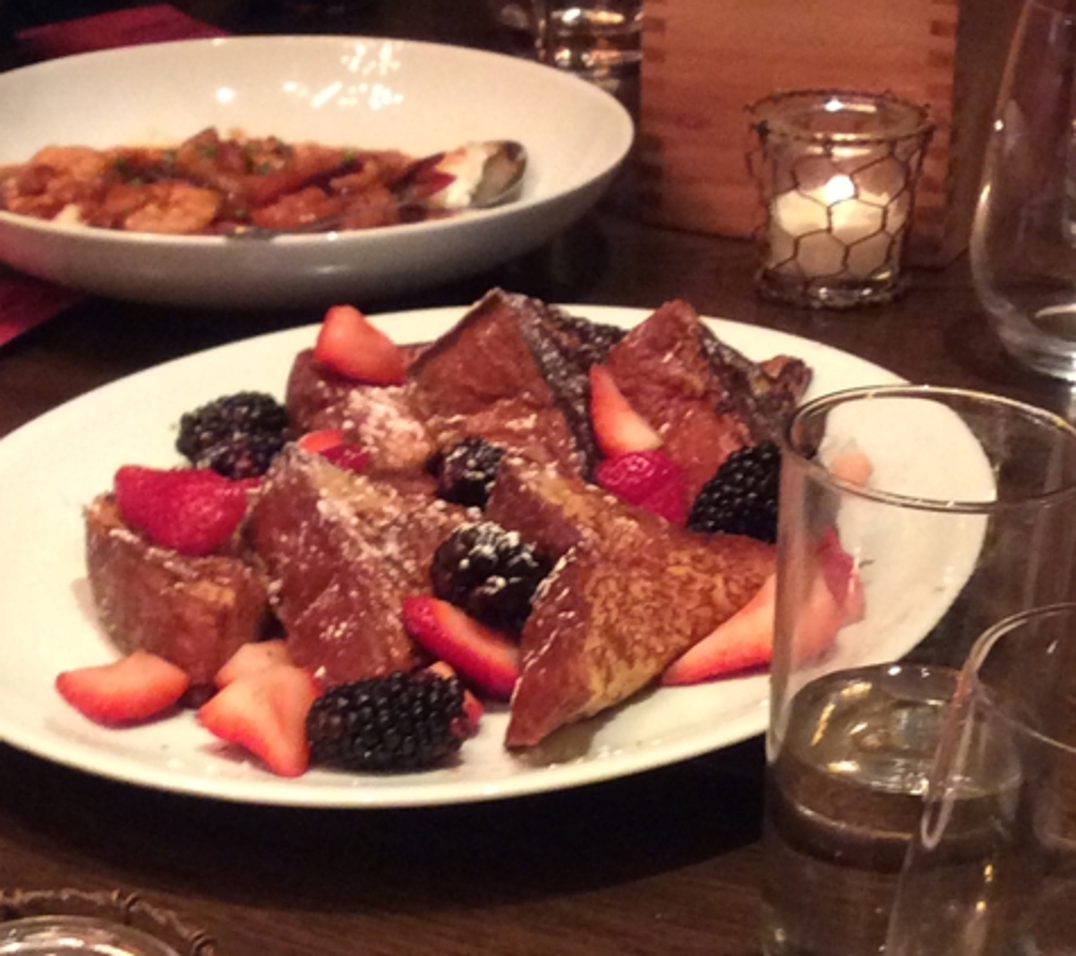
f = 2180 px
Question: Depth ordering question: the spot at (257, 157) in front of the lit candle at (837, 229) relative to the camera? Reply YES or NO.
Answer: NO

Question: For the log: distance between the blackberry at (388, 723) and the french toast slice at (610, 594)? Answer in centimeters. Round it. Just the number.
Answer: 7

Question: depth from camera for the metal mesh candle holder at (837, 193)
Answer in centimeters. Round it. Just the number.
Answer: 74

